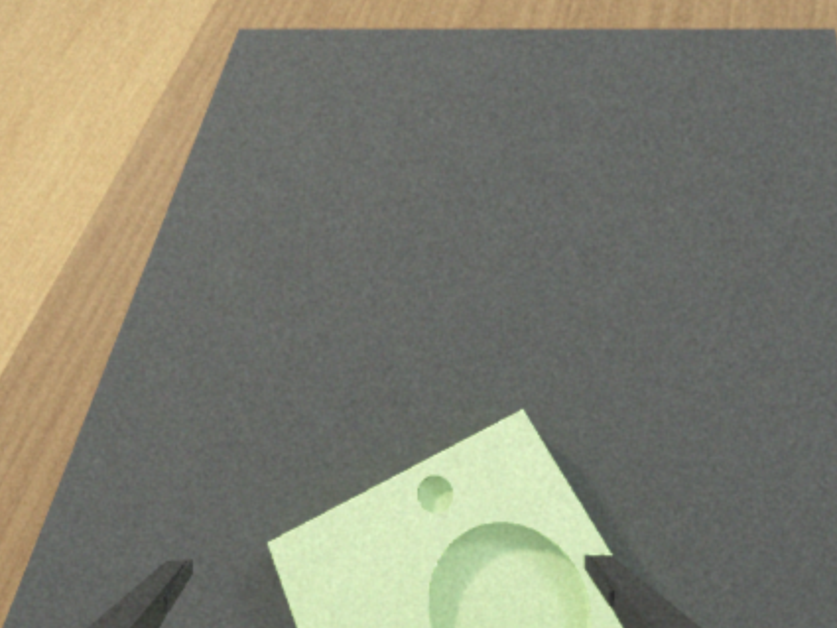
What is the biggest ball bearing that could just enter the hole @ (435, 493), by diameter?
1.2 centimetres
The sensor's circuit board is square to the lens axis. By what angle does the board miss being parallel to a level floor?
24°
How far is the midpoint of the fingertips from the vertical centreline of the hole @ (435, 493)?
2.3 centimetres
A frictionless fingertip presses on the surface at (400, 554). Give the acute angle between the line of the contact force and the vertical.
0°
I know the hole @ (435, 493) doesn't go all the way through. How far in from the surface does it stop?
0.4 centimetres
